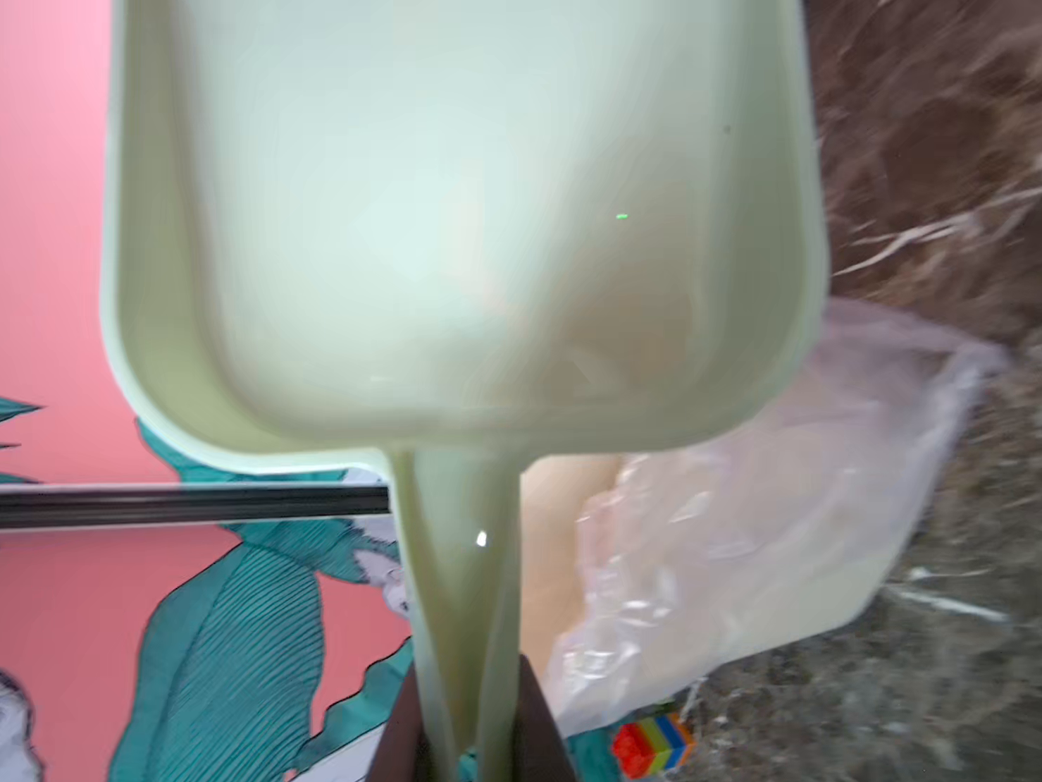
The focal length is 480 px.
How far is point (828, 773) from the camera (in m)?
0.356
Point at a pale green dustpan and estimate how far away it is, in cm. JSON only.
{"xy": [466, 233], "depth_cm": 10.4}
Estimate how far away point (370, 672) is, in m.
0.564
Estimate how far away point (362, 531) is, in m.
0.699
